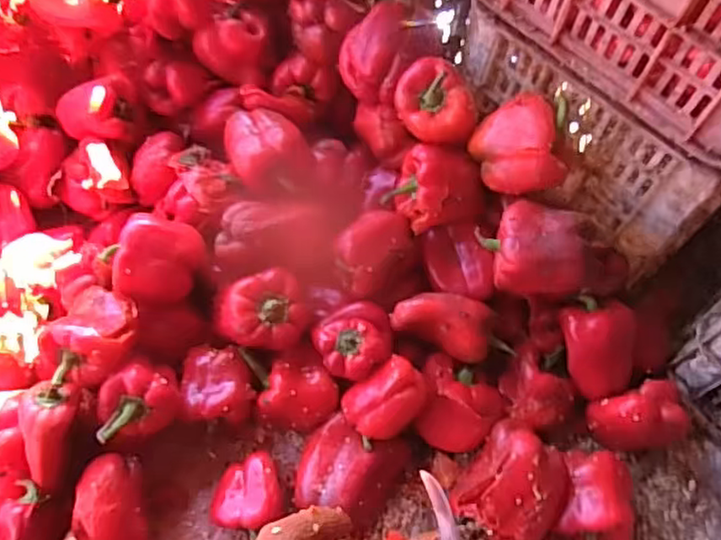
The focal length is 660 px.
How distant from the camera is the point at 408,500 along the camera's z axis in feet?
2.42

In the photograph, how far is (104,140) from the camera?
795 millimetres

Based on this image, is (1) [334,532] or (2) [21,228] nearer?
(1) [334,532]

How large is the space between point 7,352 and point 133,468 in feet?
0.65

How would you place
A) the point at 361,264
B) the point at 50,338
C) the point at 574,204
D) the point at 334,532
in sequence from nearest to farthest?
the point at 334,532 → the point at 50,338 → the point at 361,264 → the point at 574,204

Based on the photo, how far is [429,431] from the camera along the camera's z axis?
2.452ft

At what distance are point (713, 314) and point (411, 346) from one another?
34.0 cm

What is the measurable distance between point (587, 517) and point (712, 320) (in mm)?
267

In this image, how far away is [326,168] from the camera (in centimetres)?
80.6

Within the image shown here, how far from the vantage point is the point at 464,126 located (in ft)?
2.45

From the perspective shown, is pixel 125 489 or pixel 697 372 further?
pixel 697 372

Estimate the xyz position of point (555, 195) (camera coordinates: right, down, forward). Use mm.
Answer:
(239, -91, 827)

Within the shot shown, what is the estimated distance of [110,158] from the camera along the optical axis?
2.591 ft

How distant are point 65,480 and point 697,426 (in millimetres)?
732

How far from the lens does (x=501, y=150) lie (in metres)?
0.72

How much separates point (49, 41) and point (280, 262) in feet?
1.38

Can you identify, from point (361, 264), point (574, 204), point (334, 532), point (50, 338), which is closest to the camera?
point (334, 532)

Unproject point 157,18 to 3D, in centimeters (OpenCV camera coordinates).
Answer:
(-24.9, -30.7, 80.4)

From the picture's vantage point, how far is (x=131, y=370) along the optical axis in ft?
2.19

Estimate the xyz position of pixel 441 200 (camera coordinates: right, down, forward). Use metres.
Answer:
(0.090, -0.077, 0.748)

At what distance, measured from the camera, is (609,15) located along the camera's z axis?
63.3 centimetres

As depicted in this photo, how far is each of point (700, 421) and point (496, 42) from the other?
508mm

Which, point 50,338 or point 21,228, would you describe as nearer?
point 50,338
